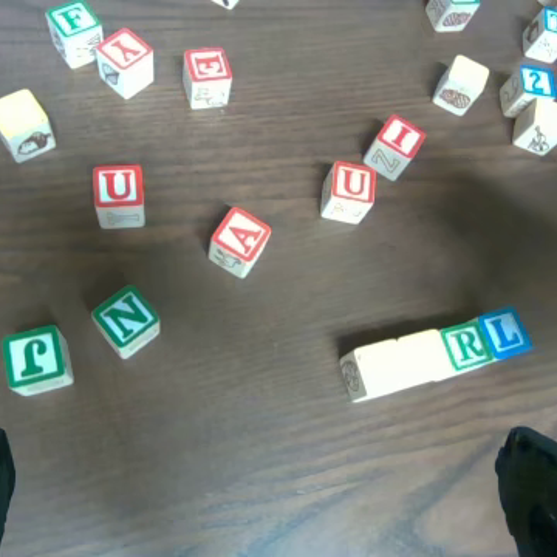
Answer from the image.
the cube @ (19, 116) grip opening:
3.1 cm
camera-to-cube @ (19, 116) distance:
32.4 cm
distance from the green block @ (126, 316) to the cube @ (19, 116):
15.3 cm
